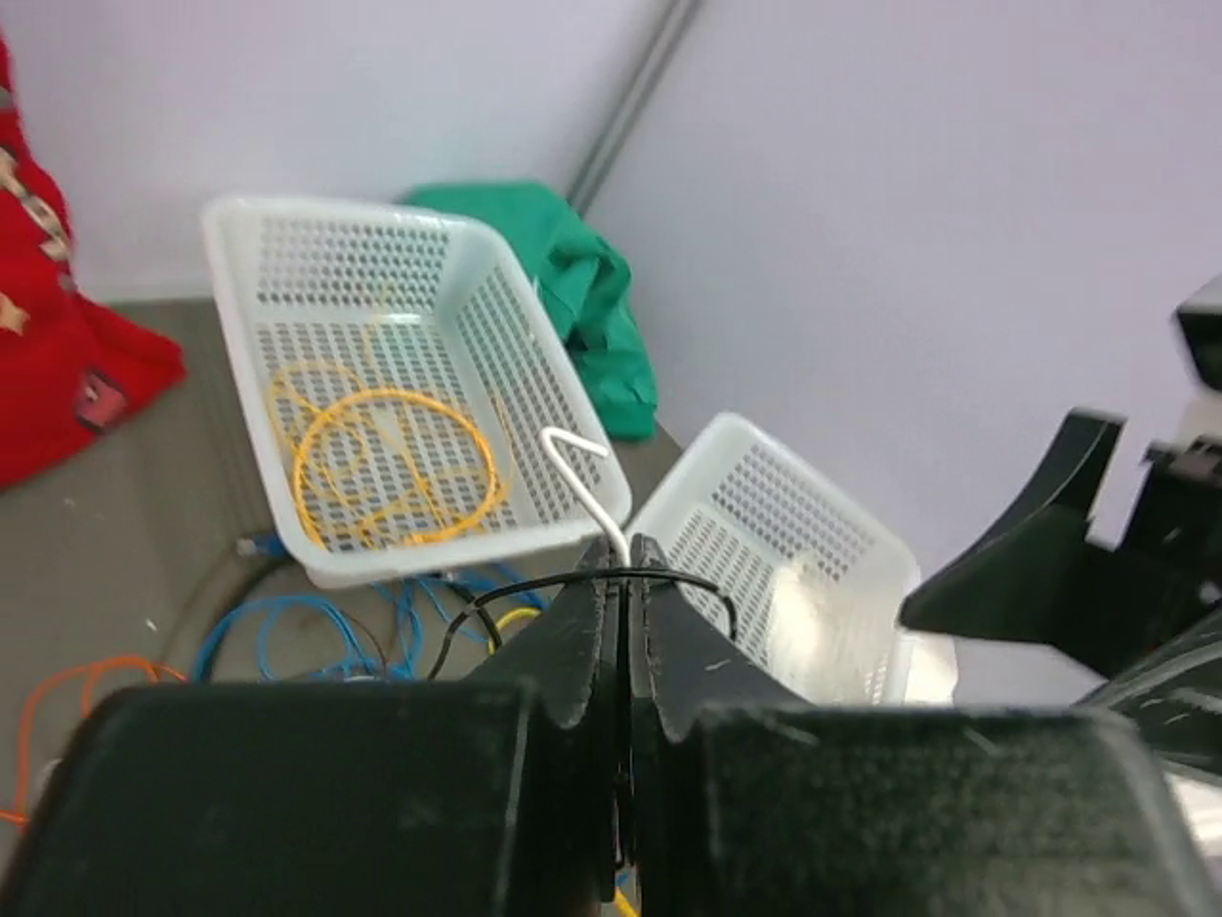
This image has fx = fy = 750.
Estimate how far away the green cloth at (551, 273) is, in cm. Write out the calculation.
Actual span ≈ 30.4 cm
Edges: (471, 184), (656, 390)
Span in pixels = √((656 - 471)² + (390 - 184)²) = 277 px
Depth = focal length · actual span / span in pixels = 750 · 30.4 / 277 = 82.3 cm
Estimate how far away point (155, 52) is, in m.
0.547
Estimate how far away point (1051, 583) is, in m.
0.303
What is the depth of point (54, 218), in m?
0.472
